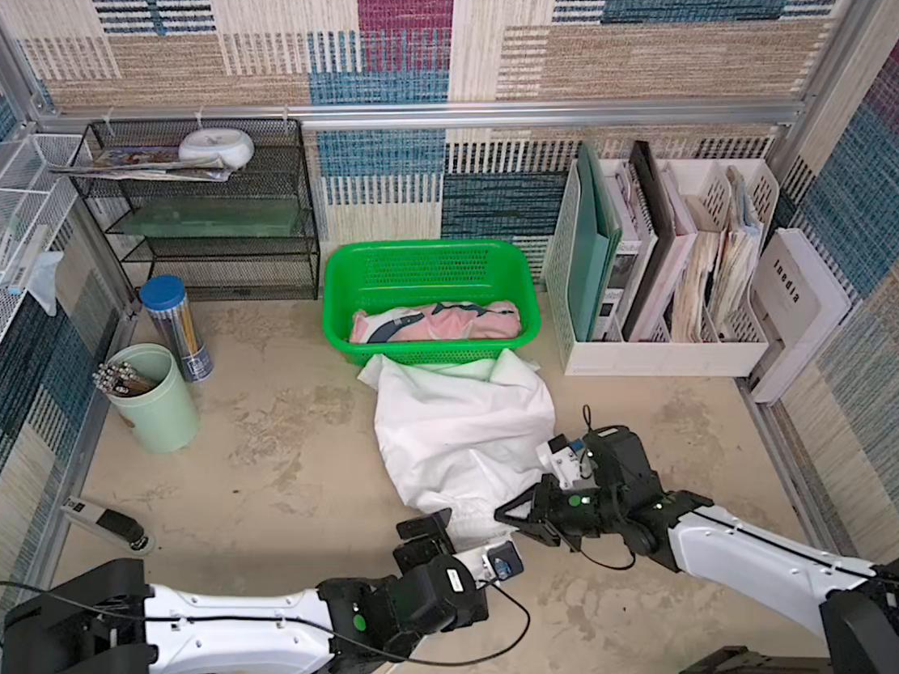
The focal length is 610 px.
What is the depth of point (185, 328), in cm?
100.4
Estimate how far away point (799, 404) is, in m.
1.02
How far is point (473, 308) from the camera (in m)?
1.09
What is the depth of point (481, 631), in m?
0.82
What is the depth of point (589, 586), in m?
0.87
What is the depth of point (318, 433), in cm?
102.8
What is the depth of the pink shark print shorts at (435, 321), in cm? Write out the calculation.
Edges: (351, 325), (519, 317)
Actual span: about 29.6 cm
Span in the image = sqrt((519 - 351)^2 + (325 - 317)^2) = 168 px
Distance = focal length * actual span / span in the image = 610 * 29.6 / 168 = 107.5 cm
